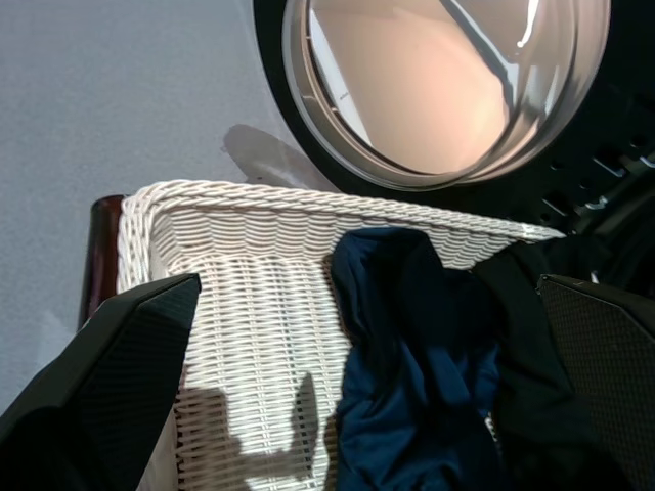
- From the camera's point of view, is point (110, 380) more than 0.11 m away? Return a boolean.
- false
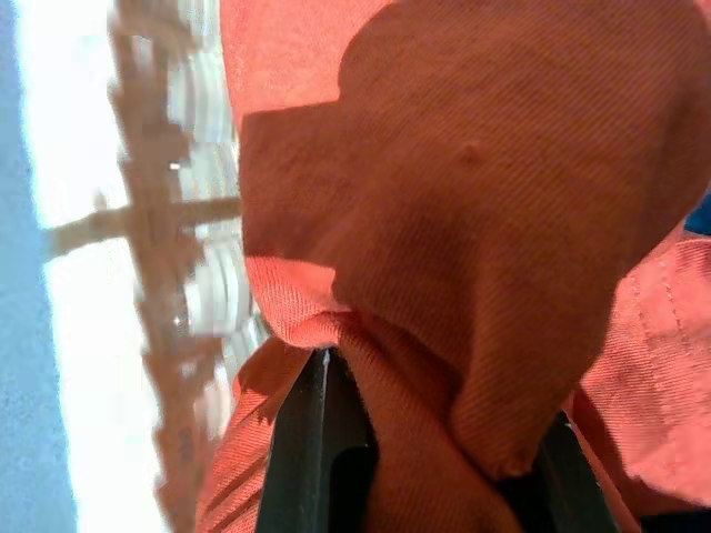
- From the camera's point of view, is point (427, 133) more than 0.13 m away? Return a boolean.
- false
